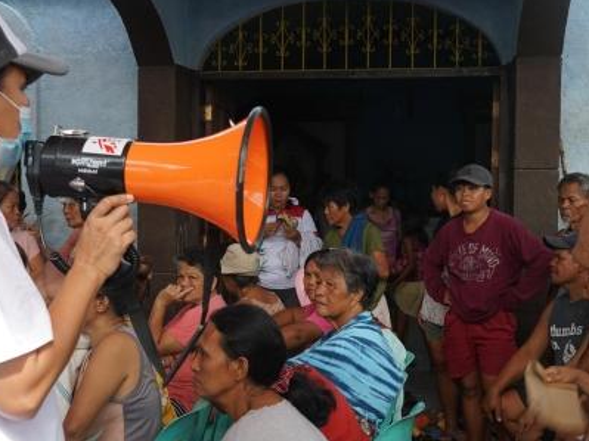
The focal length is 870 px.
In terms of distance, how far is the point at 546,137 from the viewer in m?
6.13

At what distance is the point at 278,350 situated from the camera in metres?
2.52

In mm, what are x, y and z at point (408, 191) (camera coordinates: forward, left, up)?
(11086, -1445, 373)

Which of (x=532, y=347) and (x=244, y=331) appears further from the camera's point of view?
(x=532, y=347)

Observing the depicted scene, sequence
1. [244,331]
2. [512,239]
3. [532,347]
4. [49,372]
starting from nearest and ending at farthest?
[49,372] → [244,331] → [532,347] → [512,239]

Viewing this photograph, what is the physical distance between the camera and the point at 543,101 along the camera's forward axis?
6.12 m

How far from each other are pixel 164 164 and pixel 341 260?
7.11 feet

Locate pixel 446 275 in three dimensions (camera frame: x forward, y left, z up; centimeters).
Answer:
(511, -89, -32)

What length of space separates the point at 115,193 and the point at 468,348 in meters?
3.57

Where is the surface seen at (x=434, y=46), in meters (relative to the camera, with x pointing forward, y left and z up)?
(6.83, -1.09, 1.35)

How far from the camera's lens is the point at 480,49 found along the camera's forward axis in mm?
6711

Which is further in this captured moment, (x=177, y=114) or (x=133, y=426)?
(x=177, y=114)

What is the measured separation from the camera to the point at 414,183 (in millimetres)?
11200

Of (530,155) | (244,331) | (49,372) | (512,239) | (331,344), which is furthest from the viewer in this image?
(530,155)

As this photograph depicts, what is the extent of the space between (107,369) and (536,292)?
2876 mm

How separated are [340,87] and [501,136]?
176 inches

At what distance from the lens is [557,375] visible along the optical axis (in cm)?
302

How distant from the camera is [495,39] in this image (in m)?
6.57

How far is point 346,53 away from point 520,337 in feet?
8.36

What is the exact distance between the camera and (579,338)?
3.84 m

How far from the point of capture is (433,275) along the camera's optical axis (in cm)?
522

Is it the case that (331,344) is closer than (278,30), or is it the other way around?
(331,344)

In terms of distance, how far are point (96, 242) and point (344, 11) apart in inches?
228
